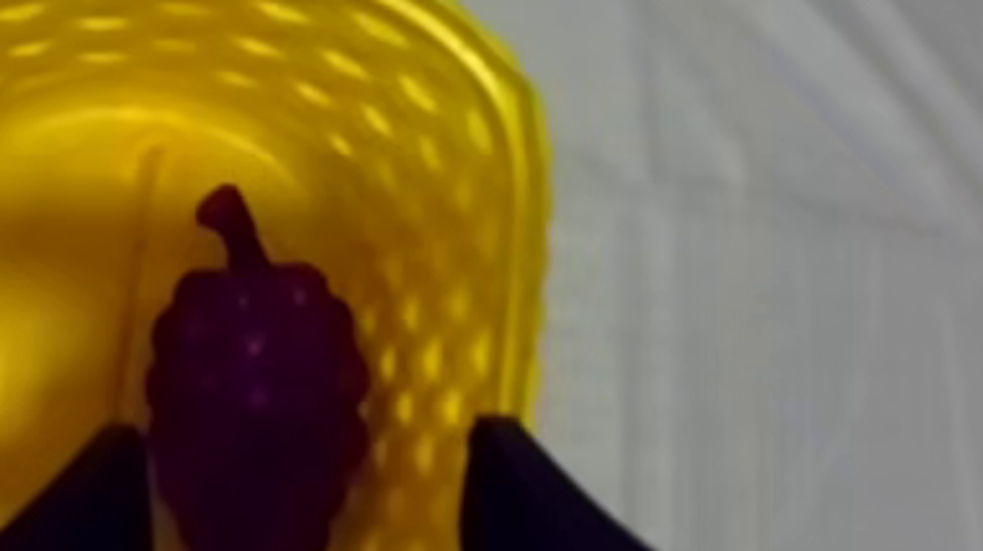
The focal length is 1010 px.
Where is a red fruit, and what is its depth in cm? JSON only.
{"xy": [256, 387], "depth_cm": 26.8}
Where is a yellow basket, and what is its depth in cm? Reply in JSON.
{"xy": [93, 60], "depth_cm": 29.6}
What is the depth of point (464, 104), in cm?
26.3
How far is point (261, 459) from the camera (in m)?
0.266
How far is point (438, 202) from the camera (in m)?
0.282
